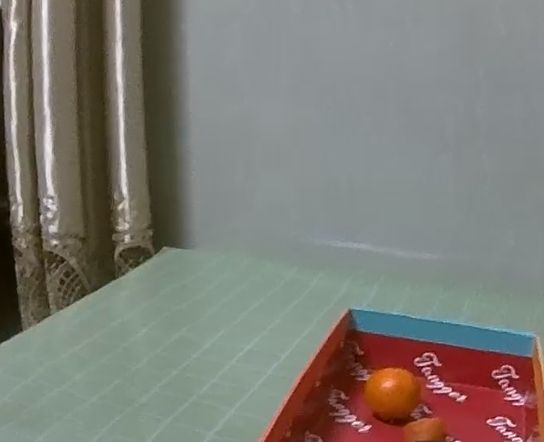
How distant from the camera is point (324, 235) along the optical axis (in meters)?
0.84

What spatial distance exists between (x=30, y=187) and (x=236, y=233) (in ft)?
1.03

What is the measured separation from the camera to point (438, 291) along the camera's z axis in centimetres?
71.7

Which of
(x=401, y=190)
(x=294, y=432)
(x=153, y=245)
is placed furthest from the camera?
(x=153, y=245)

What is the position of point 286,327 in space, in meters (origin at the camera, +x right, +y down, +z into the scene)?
(0.015, 0.109, 0.611)

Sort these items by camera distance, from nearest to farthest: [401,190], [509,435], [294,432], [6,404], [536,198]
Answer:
[294,432] < [509,435] < [6,404] < [536,198] < [401,190]

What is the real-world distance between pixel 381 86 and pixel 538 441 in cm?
51.8

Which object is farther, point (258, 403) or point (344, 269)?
point (344, 269)

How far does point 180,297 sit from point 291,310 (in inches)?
5.20

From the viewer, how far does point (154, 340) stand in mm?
579

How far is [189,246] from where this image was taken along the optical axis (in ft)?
3.07

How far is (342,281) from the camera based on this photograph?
2.448 ft

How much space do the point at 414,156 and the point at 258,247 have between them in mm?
268

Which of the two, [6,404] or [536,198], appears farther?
[536,198]

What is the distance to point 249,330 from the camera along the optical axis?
0.60m

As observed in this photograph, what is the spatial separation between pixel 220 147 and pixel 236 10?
203 millimetres

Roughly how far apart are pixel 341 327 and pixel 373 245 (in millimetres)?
333

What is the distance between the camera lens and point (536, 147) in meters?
0.69

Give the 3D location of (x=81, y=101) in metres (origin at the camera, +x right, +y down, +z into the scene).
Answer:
(-0.273, -0.178, 0.830)

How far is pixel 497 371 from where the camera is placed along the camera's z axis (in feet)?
1.57

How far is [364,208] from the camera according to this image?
2.633ft

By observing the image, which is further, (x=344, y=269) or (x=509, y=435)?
(x=344, y=269)

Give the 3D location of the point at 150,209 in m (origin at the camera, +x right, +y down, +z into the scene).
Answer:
(-0.181, -0.019, 0.893)
